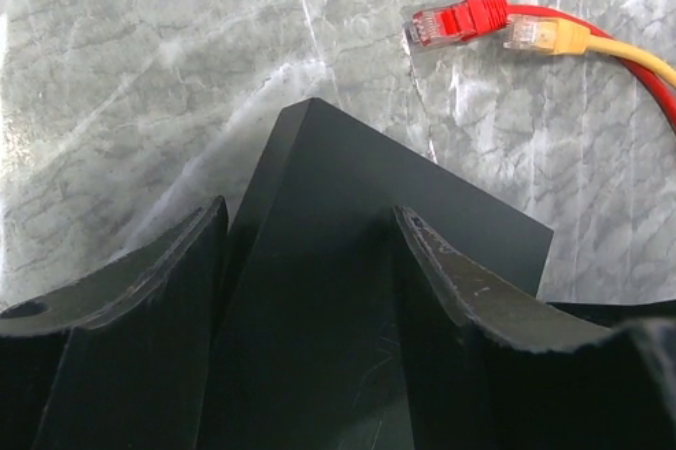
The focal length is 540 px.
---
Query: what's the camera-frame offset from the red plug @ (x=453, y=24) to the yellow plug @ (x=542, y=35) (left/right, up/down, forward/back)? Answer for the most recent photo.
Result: right by 36 millimetres / down by 1 millimetre / forward by 12 millimetres
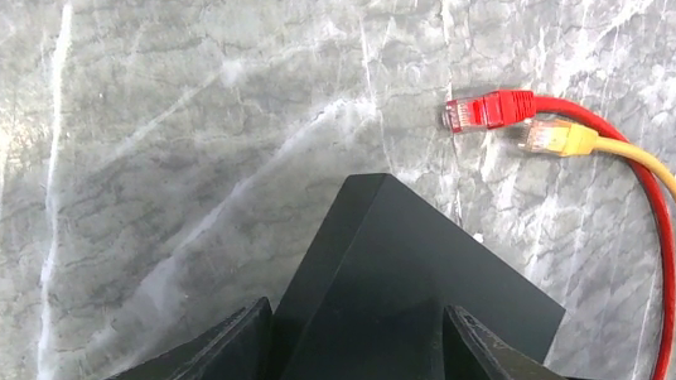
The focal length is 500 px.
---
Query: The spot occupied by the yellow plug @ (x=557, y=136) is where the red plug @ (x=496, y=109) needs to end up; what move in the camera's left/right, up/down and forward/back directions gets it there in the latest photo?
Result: right by 28 millimetres / down by 8 millimetres / forward by 12 millimetres
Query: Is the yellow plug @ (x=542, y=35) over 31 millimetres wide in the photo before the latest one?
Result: no
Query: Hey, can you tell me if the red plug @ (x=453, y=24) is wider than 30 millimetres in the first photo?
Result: no
